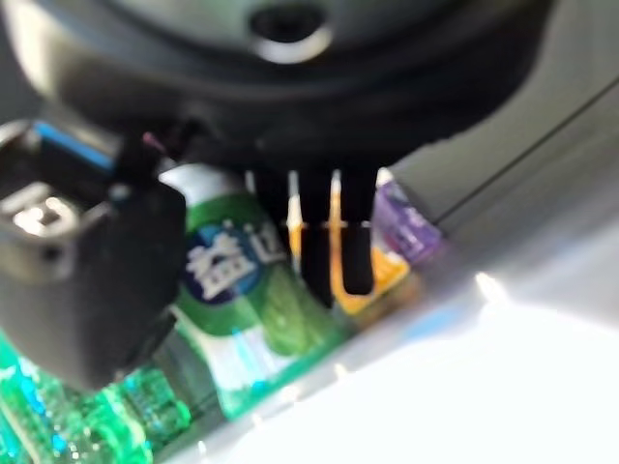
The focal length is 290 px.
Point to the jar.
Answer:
[237, 291]

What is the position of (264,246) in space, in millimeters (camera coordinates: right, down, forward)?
(-12, 1, 82)

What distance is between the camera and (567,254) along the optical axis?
6.3 centimetres

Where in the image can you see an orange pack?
[387, 282]

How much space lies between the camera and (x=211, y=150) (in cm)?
6.6

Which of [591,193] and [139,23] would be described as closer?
[139,23]

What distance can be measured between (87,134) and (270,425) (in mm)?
73

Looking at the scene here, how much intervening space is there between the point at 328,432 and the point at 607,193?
10.8 centimetres

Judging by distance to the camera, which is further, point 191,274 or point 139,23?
point 191,274

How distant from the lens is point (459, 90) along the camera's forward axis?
0.174ft

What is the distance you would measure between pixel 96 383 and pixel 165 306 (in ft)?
0.078

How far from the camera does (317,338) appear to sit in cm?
7.7

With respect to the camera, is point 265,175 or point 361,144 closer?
point 361,144

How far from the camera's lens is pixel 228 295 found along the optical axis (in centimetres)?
7.4

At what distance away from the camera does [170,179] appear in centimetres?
7.4

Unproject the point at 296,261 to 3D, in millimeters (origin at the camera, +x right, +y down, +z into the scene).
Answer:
(-5, 7, 111)

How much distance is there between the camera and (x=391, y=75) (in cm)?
5.0

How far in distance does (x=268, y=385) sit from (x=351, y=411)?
0.022 metres

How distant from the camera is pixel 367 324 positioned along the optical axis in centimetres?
7.8
